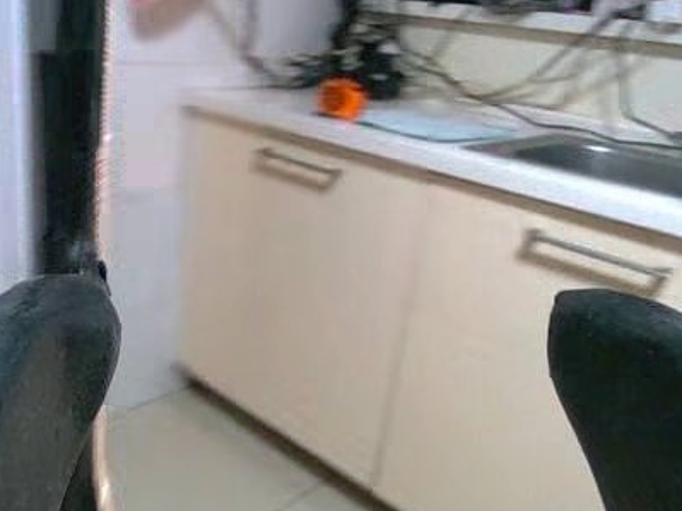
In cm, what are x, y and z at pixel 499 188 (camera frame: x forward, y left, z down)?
(94.8, -20.7, -8.8)

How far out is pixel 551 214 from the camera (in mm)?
932

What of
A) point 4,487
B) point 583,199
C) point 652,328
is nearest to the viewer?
point 4,487

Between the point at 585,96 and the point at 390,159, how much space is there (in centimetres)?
44.0

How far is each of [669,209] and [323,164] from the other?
47.2 cm

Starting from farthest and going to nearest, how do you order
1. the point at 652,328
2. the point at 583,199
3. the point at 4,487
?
the point at 583,199, the point at 652,328, the point at 4,487

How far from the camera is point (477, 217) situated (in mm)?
972

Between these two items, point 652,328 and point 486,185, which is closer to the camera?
point 652,328

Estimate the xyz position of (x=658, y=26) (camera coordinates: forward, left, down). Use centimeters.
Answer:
(115.3, -50.0, -36.3)

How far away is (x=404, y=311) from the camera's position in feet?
3.465

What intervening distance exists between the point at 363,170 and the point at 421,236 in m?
0.131

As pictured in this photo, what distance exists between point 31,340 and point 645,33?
126.2cm

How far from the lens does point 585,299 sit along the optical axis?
0.102 m

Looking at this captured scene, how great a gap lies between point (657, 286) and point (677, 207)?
9.9cm

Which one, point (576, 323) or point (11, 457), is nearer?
point (11, 457)

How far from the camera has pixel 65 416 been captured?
8.2 centimetres

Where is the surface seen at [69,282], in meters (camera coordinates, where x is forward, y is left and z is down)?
(0.089, 0.036, 0.004)

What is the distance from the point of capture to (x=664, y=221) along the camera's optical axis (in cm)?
88.4

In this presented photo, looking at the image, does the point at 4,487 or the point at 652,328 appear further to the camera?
the point at 652,328

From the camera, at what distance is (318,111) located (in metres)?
1.140

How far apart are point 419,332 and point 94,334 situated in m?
0.975

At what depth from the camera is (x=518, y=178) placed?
0.932 metres

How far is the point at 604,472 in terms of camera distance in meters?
0.094
